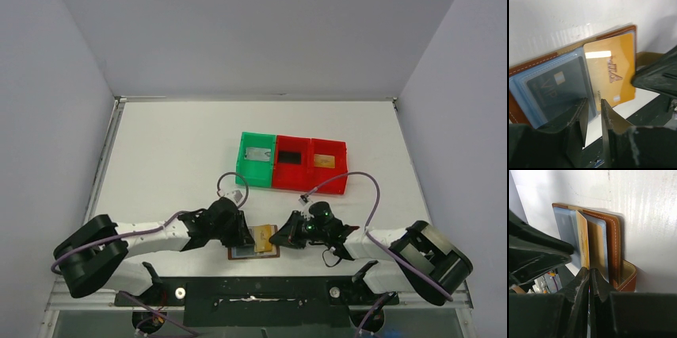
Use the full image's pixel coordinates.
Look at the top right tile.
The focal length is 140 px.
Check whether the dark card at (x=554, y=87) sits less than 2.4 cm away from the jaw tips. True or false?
False.
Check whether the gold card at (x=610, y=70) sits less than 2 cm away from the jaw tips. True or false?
False.
